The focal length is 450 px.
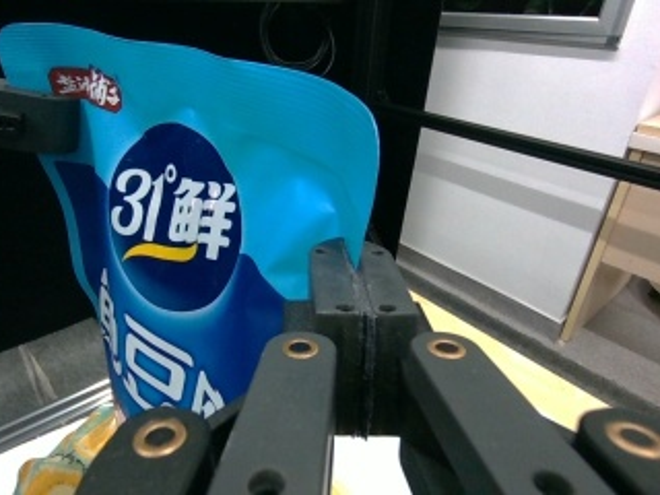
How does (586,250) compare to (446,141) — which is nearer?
(586,250)

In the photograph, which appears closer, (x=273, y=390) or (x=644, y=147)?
(x=273, y=390)

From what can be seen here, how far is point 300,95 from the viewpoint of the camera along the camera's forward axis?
4.07 inches

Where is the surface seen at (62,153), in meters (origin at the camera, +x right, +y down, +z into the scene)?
(-0.114, -0.040, 0.184)

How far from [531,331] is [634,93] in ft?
2.633

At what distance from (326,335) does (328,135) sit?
0.050 meters

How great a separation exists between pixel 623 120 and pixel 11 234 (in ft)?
5.358

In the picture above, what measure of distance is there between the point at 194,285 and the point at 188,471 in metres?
0.121

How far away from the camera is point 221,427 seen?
6.1 centimetres

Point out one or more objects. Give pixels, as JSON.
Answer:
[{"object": "pouch", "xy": [190, 207]}]

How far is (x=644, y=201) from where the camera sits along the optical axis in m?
1.278

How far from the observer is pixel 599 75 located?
123.8 cm

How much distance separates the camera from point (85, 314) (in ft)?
4.370

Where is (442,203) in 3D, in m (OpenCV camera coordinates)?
(0.424, -0.168, 1.728)

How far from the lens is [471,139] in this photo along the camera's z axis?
4.027 feet

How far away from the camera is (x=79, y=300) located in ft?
4.261

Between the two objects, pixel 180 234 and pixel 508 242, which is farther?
pixel 508 242

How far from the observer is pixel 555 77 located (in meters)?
1.316
